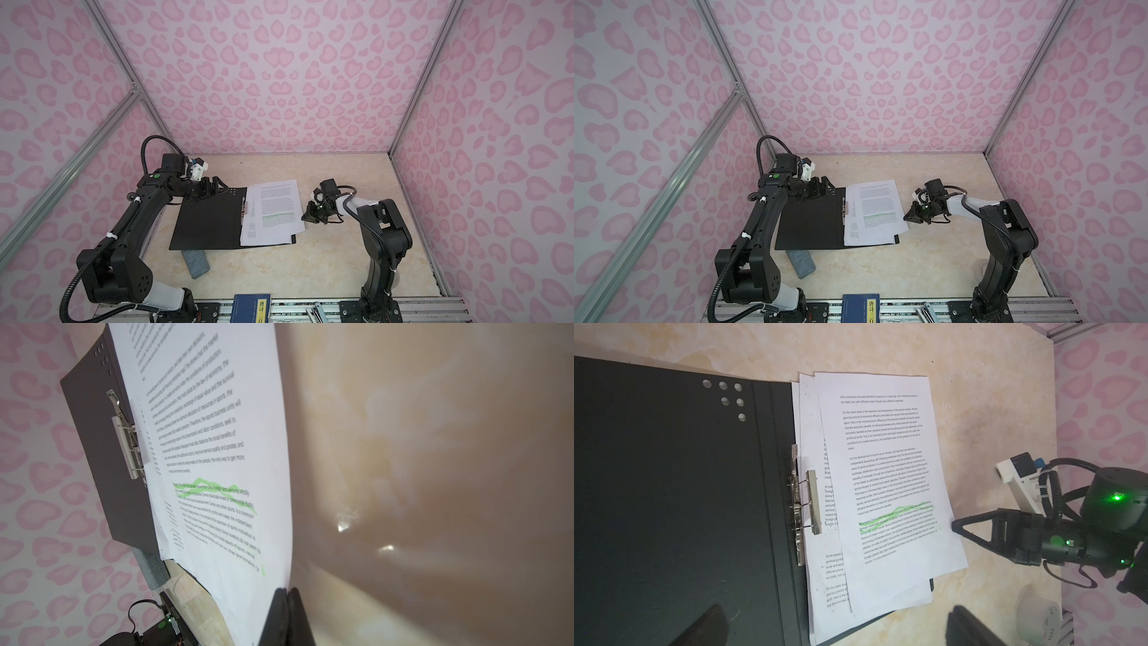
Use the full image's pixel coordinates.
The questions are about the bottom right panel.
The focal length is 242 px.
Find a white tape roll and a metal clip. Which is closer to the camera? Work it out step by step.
White tape roll: pixel (1036, 617), depth ≈ 51.0 cm
Metal clip: pixel (813, 501), depth ≈ 27.5 cm
Comparison: 27.5 < 51.0
Closer to the camera: metal clip
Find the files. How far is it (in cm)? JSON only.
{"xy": [891, 489], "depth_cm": 36.1}
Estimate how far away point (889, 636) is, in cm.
35.7
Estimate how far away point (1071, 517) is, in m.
0.348
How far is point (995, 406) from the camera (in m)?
0.508
